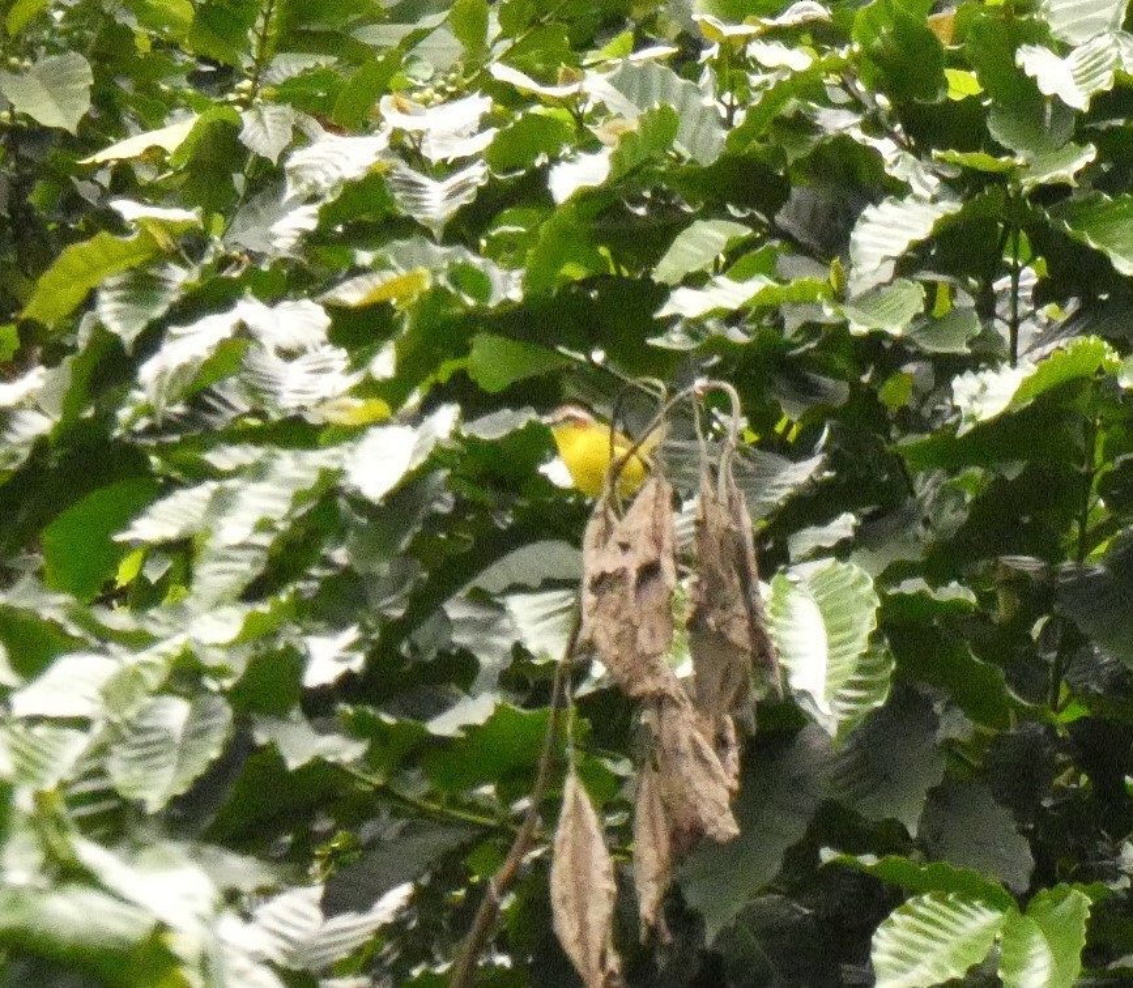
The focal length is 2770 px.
What's the real length of the curled dry leaf located at <728, 614>, longest dimension?
A) 0.18m
B) 0.27m
C) 0.62m
D) 0.41m
-> A
What would you say the width of the sunlit leaf located at <822, 629> is?
A) 0.10m
B) 0.03m
C) 0.04m
D) 0.07m
-> D
How wide should I open the fingers to get around the curled dry leaf located at <728, 614>?
A) 0.04m
B) 0.02m
-> A
